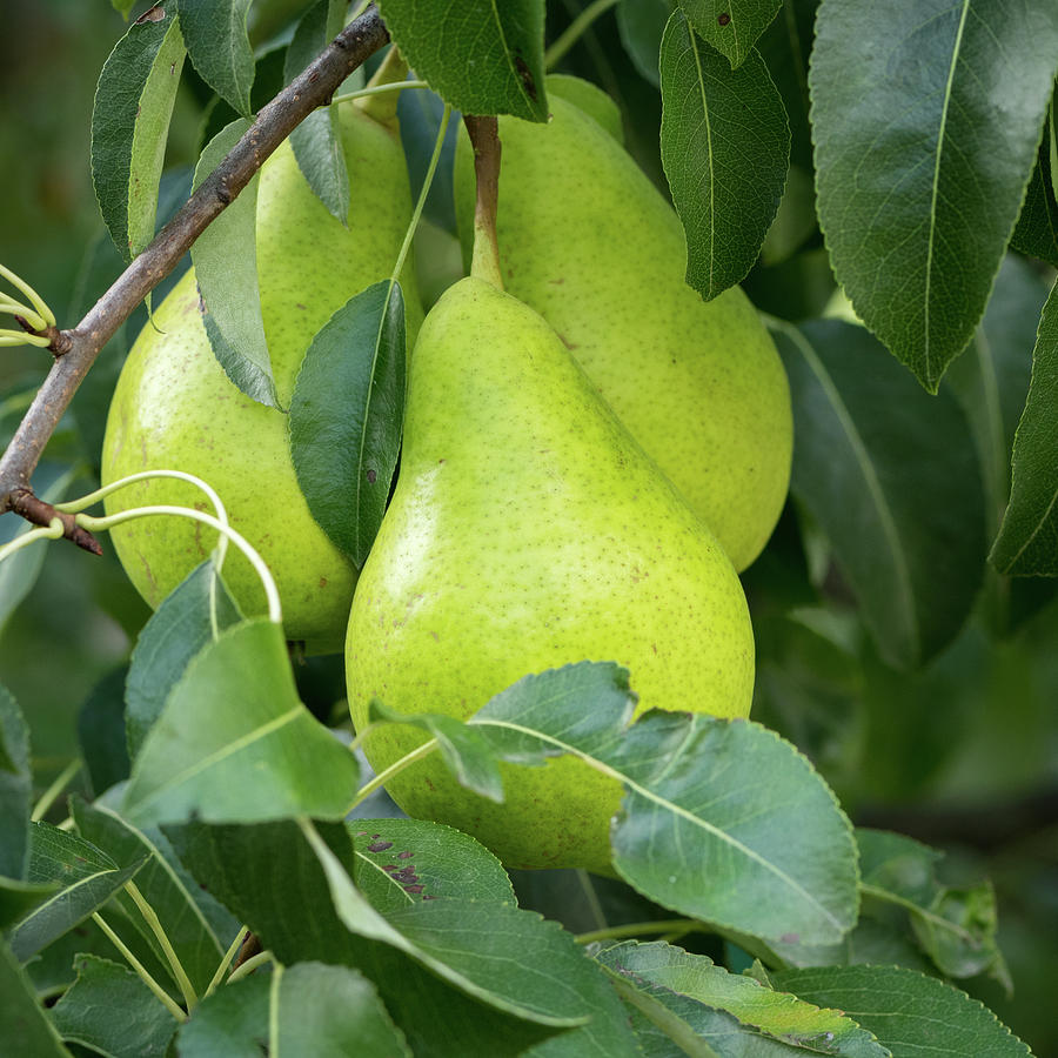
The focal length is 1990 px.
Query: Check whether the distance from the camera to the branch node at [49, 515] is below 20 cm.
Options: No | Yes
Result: No
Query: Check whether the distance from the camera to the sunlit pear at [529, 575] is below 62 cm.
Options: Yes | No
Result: Yes
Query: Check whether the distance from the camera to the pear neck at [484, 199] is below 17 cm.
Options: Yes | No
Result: No
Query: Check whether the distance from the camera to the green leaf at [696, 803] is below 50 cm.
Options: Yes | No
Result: Yes
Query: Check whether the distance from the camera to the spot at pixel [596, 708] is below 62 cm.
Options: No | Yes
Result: Yes
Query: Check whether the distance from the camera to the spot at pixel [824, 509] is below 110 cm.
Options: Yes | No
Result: Yes
